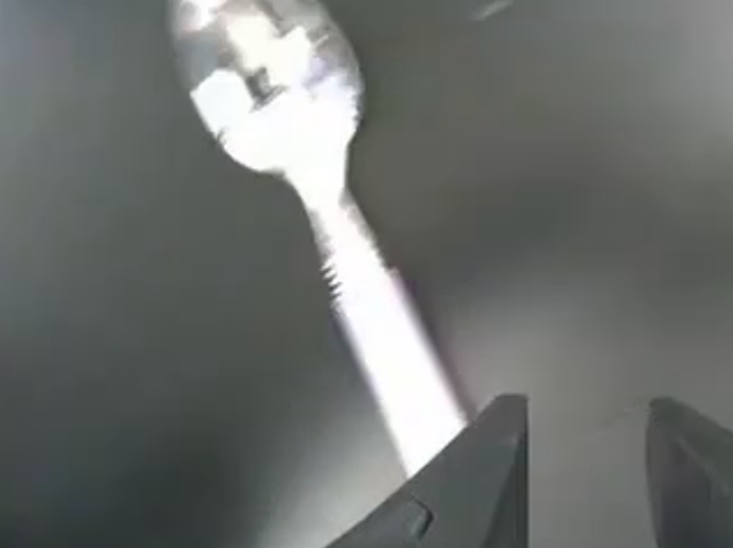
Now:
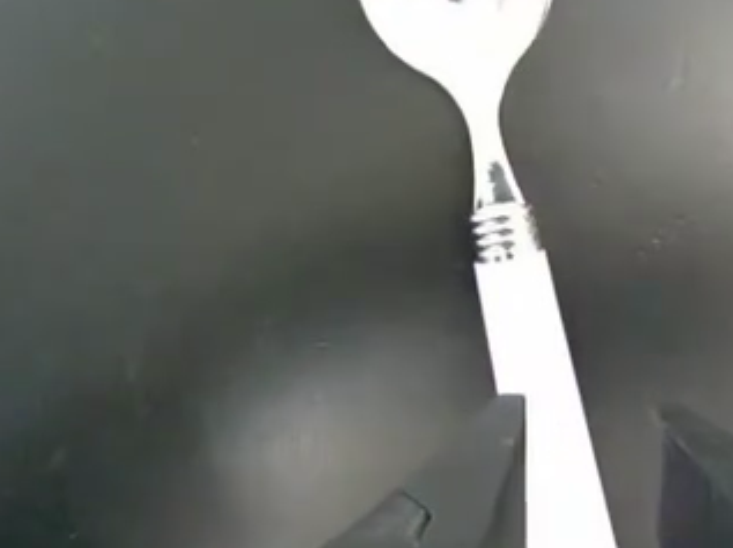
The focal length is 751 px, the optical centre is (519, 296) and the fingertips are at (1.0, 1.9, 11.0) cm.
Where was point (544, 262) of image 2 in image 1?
[395, 282]
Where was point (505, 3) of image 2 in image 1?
[318, 101]
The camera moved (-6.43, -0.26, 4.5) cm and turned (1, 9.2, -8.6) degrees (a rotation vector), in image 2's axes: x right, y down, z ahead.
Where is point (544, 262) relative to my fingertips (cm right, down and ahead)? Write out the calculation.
Match in image 1: (395, 282)
Lens distortion: small
With the camera's turn undone = (395, 282) rotated by (-1, -9.2, 8.6) degrees = (270, 266)
Parallax in x = 270 - 544 = -274 px
Pixels from centre = 270 - 519 = -249 px
Depth = (focal length * move right - pixels from centre * move ahead) / parallax = (751 * (-6.43) - (-249) * 4.5) / (-274) = (-4828.93 - (-1120.5)) / (-274) = -3708.43 / (-274) = 13.5 cm
Right of the camera = (x - centre x) * depth / focal length = (544 - 519) * 13.5 / 751 = 0.4 cm
Down from the camera = (y - centre y) * depth / focal length = (262 - 296) * 13.5 / 751 = -0.6 cm
From the fingertips = (right, down, depth) - fingertips = (0.4, -0.6, 13.5) - (1.0, 1.9, 11.0) = (-0.6, -2.5, 2.5) cm
Between the fingers? no
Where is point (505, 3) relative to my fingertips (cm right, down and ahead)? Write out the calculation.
Match in image 1: (318, 101)
Lens distortion: small
With the camera's turn undone = (318, 101) rotated by (-1, -9.2, 8.6) degrees = (217, 66)
Parallax in x = 217 - 505 = -288 px
Pixels from centre = 217 - 519 = -302 px
Depth = (focal length * move right - pixels from centre * move ahead) / parallax = (751 * (-6.43) - (-302) * 4.5) / (-288) = (-4828.93 - (-1359)) / (-288) = -3469.93 / (-288) = 12.0 cm
Right of the camera = (x - centre x) * depth / focal length = (505 - 519) * 12.0 / 751 = -0.2 cm
Down from the camera = (y - centre y) * depth / focal length = (3 - 296) * 12.0 / 751 = -4.7 cm
From the fingertips = (right, down, depth) - fingertips = (-0.2, -4.7, 12.0) - (1.0, 1.9, 11.0) = (-1.2, -6.6, 1.0) cm
Between the fingers? no
